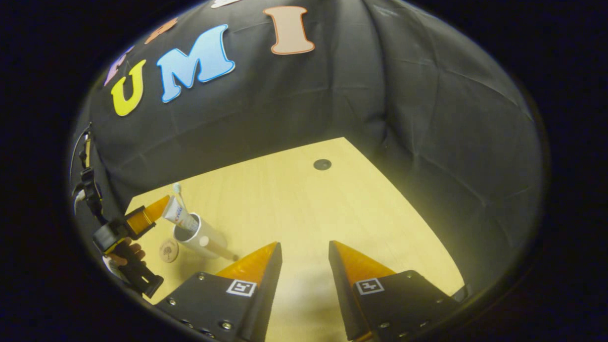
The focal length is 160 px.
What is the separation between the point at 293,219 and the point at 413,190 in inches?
17.72

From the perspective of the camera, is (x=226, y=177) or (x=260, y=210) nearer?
(x=260, y=210)

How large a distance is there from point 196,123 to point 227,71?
259 millimetres

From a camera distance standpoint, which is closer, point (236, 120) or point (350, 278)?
point (350, 278)

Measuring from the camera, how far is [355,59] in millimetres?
448

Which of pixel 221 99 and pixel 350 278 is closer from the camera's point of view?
pixel 350 278

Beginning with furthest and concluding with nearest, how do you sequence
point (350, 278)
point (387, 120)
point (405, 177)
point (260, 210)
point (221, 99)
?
point (387, 120) > point (405, 177) > point (221, 99) > point (260, 210) > point (350, 278)

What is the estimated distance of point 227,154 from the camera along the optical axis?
0.604m

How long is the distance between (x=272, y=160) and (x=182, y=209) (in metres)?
0.391

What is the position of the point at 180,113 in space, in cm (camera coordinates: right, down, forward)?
(-48.8, -26.2, 44.3)

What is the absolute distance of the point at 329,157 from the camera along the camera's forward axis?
0.531 meters

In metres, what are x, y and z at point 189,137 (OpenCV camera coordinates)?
(-0.471, -0.159, 0.515)

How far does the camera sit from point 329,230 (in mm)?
308

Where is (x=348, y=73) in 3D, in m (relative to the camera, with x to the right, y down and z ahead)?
(0.171, -0.433, 0.495)

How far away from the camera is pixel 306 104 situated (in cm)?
56.5

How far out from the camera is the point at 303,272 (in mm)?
236

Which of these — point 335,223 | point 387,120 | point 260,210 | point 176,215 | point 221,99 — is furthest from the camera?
point 387,120

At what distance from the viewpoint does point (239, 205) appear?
40.3 cm

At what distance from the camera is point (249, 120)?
21.41 inches

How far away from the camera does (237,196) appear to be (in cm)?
43.4

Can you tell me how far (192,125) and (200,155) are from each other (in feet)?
0.507

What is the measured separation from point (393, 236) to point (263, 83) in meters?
0.636

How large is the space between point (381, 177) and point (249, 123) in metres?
0.500
